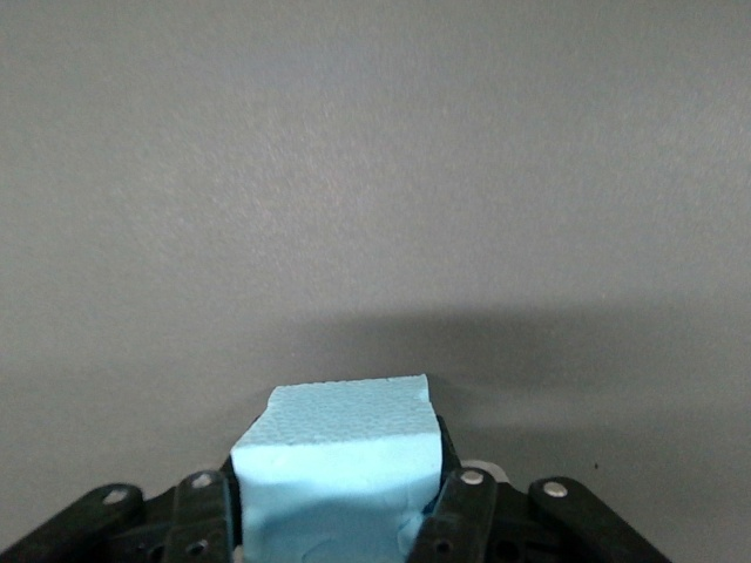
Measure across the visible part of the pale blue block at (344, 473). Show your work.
Physical size ≈ 5.2 cm
Edges: (239, 481), (440, 466)
Size in the image = √((440 − 239)² + (481 − 466)²) = 202 px
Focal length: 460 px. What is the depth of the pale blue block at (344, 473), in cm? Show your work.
Depth = focal length × physical size ÷ size in the image = 460 × 5.2 ÷ 202 = 11.8 cm
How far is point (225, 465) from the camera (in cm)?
12.6
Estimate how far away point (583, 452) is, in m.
0.17
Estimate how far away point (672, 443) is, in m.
0.17
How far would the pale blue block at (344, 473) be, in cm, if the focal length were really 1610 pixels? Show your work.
Depth = focal length × physical size ÷ size in the image = 1610 × 5.2 ÷ 202 = 41.4 cm
